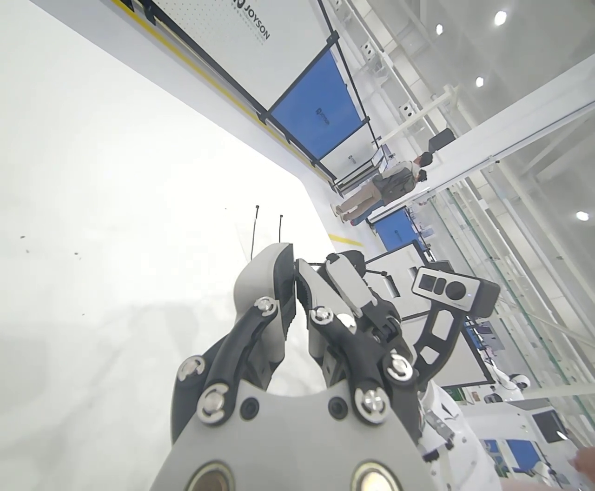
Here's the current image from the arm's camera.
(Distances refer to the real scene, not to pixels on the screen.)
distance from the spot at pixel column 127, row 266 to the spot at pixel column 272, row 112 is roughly 256.9 cm
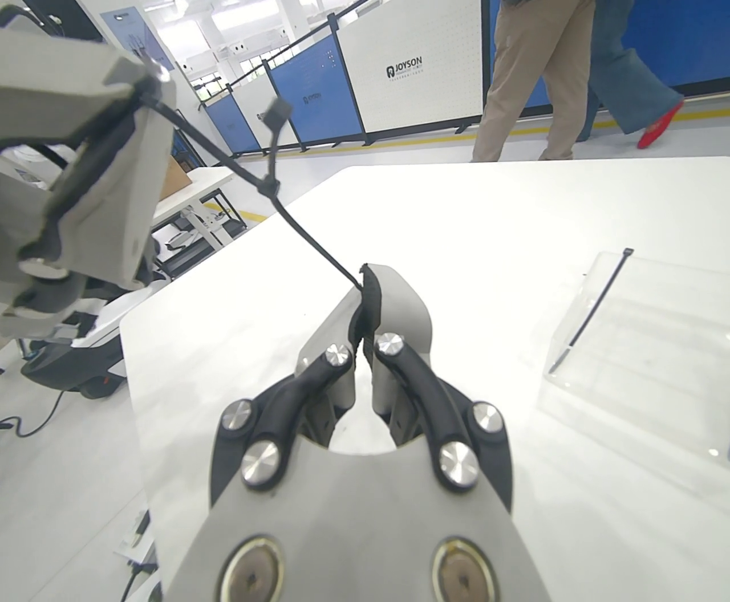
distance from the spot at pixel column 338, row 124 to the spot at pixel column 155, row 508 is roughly 338.9 cm
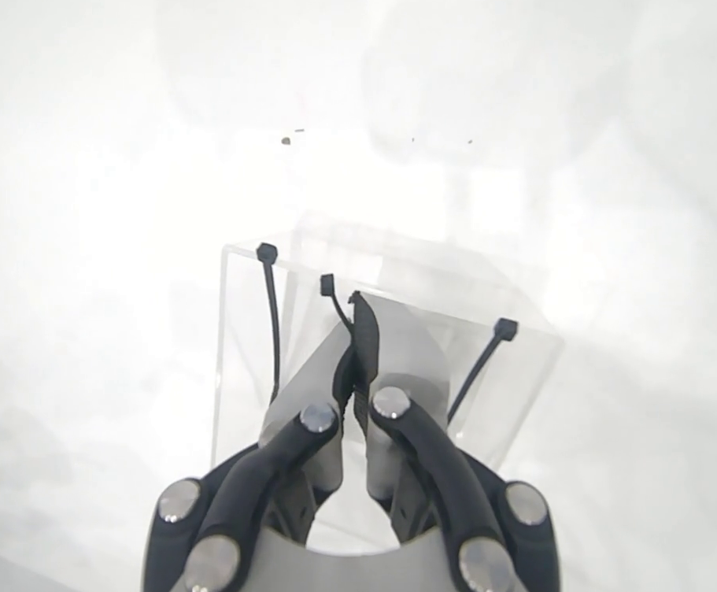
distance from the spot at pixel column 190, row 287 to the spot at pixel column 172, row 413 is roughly 8.0 cm
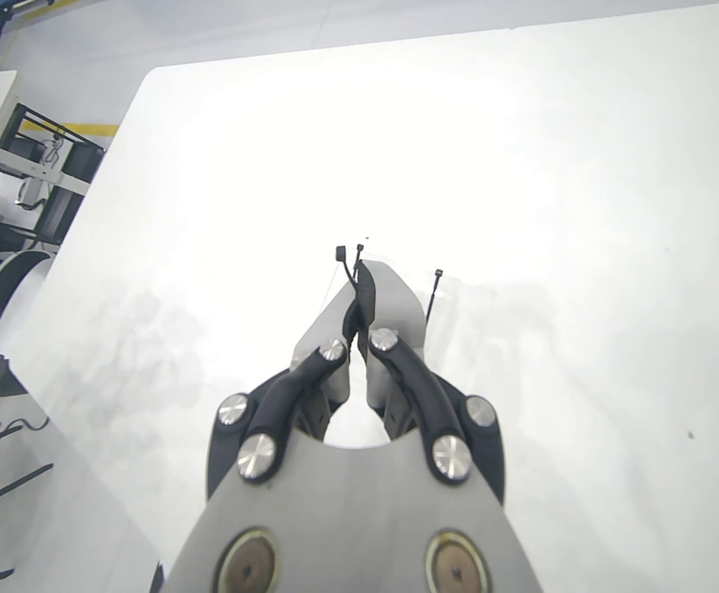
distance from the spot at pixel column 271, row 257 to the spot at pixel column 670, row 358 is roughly 33.5 cm
